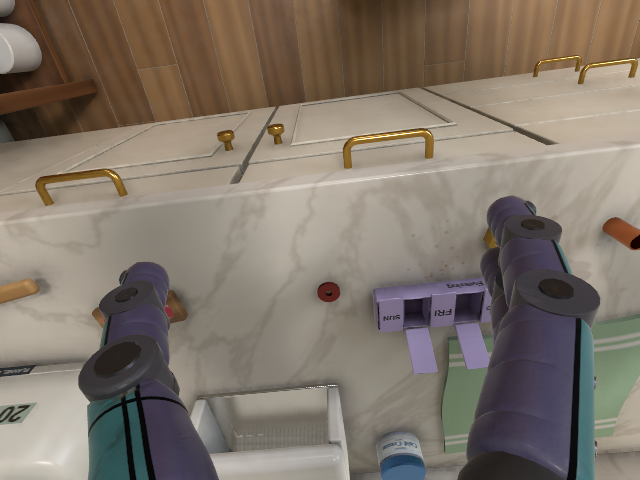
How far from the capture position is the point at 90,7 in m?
0.910

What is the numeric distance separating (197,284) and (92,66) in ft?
3.156

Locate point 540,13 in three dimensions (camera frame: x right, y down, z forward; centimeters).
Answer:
(60.3, -61.9, 93.1)

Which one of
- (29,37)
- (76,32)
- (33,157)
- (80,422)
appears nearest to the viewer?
(80,422)

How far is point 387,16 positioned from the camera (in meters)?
0.929

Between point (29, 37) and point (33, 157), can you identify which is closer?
point (33, 157)

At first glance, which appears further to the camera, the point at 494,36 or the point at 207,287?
the point at 494,36

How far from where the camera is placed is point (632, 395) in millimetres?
494

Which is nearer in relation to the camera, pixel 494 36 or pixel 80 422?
pixel 80 422

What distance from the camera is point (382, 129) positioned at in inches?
22.27

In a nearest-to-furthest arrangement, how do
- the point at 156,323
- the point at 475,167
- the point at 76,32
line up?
the point at 156,323
the point at 475,167
the point at 76,32

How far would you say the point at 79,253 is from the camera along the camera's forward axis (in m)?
0.360

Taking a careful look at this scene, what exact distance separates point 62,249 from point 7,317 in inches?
5.39

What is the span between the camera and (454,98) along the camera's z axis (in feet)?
2.382

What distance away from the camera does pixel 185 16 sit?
92.3cm

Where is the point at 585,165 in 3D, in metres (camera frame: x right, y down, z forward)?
(0.249, -0.070, 0.319)

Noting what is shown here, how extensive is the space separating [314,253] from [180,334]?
204mm

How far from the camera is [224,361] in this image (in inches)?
17.57

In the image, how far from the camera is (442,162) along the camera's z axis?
332 millimetres

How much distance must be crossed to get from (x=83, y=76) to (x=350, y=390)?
112.8 cm

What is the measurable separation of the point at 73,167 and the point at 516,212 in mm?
709

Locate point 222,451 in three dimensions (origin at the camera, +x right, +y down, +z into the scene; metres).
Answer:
(-0.145, 0.316, 0.508)

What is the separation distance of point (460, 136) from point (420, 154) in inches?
3.72
